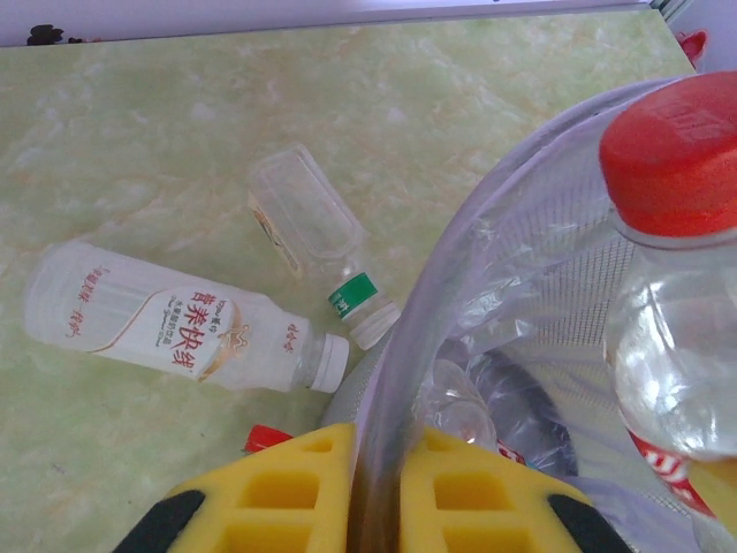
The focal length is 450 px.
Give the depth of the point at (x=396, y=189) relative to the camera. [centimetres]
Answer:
about 42.6 cm
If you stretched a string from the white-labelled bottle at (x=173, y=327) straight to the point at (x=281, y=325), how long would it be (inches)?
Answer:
about 2.6 in
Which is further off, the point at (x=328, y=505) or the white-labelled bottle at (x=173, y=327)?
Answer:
the white-labelled bottle at (x=173, y=327)
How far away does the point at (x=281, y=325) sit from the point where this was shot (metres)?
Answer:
about 0.297 m
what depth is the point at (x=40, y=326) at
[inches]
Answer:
about 10.6 in
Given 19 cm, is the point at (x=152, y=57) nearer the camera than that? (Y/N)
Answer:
N
